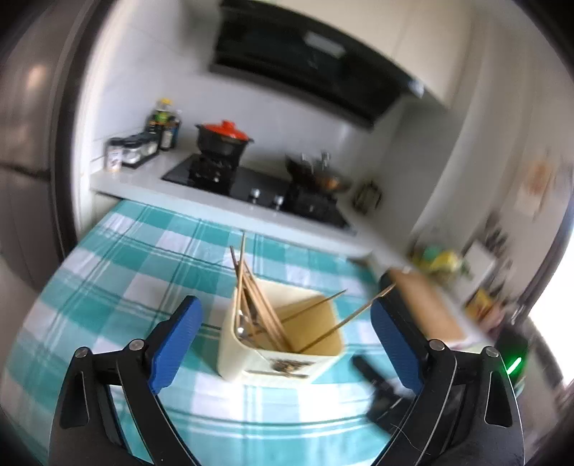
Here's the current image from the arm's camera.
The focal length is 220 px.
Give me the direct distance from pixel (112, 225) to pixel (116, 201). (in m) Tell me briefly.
Straight-line distance, pixel (112, 225) to pixel (116, 201): 0.165 m.
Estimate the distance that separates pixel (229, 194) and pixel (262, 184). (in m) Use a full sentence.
The actual distance between pixel (229, 194) and pixel (262, 184) is close to 0.248 m.
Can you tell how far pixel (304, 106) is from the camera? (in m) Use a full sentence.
Pixel (304, 106) appears at a camera distance of 1.004 m.
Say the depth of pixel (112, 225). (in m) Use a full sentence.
The distance from the camera to pixel (112, 225) is 0.453 m.
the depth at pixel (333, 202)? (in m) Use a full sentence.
In this image, the depth of pixel (333, 202) is roughly 0.933 m.
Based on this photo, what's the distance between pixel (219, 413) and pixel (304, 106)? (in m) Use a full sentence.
The actual distance between pixel (219, 413) and pixel (304, 106) is close to 1.223 m.
